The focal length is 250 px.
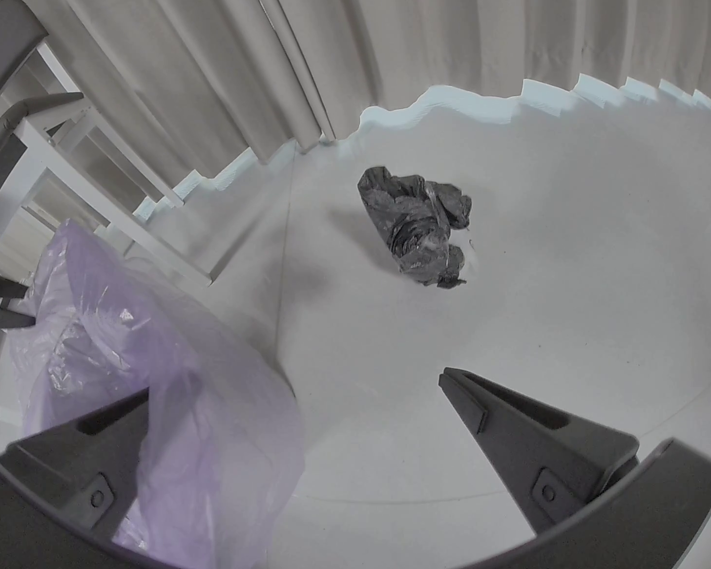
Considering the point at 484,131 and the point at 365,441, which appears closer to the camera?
the point at 365,441

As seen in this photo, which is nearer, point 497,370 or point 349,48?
point 497,370

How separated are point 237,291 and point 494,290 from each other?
0.422 metres

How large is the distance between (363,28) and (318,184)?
349 mm

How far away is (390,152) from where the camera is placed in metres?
0.497

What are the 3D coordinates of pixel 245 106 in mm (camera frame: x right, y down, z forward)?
(-238, -396, 445)

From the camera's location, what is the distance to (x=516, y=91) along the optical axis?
0.418 m

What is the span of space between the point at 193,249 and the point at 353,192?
40.1cm

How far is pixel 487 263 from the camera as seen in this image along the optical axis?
348mm

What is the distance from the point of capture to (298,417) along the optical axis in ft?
1.070

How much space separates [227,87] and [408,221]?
48.9cm

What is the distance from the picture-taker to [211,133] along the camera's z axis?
524mm

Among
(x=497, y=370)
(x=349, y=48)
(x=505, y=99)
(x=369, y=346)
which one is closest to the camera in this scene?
(x=497, y=370)

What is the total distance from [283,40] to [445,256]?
0.466 m

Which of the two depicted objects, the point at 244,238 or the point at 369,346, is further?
the point at 244,238

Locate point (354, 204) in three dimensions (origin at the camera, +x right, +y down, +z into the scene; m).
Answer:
(0.001, -0.149, 0.458)

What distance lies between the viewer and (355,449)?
0.290m

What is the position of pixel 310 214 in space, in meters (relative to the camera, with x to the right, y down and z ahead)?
(-0.086, -0.135, 0.474)

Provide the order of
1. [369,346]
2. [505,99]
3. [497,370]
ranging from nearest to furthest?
[497,370]
[369,346]
[505,99]

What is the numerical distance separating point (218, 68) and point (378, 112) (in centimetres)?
41.0

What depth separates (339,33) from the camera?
13.97 inches

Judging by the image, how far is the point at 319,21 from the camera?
0.301 metres

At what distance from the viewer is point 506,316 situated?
312mm
